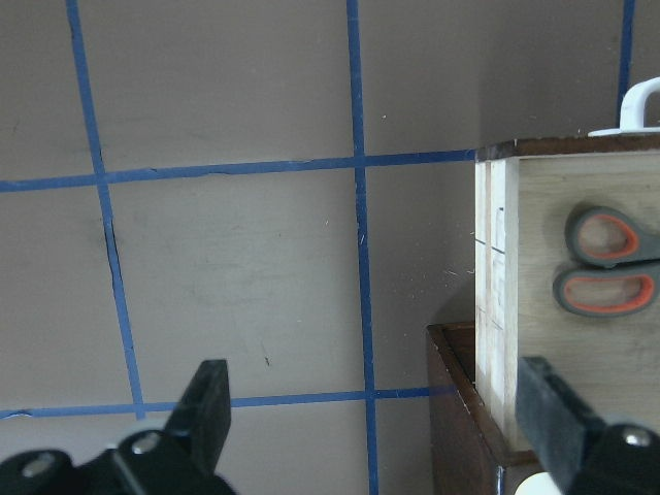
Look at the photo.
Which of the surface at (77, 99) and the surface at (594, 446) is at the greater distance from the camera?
The surface at (77, 99) is deeper.
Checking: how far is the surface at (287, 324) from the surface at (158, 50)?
Around 10.9 inches.
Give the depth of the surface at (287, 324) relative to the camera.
The depth is 18.8 inches.
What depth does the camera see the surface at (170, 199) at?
Approximately 17.7 inches.
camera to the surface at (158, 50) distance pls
About 16.5 inches.
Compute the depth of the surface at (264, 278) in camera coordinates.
It's roughly 18.4 inches from the lens.
